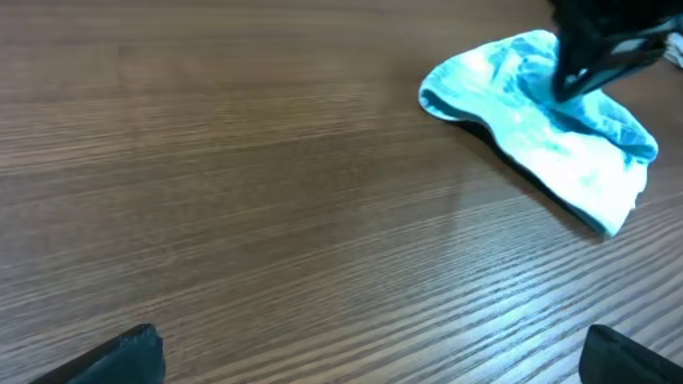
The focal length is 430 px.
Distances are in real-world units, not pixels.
How far apart, point to point, are the spot at column 474, row 214 and the spot at column 211, row 319?
About 6.8 inches.
Is the spot at column 51, row 303 further back in the scene than the spot at column 306, row 86? Write 1 for yes and 0 for no.
0
Calculate the distance from the spot at column 296, row 74 to the spot at column 306, row 86.
About 0.6 inches.
The spot at column 331, row 242 closer than the spot at column 296, row 74? Write 1 for yes and 0 for no.
1
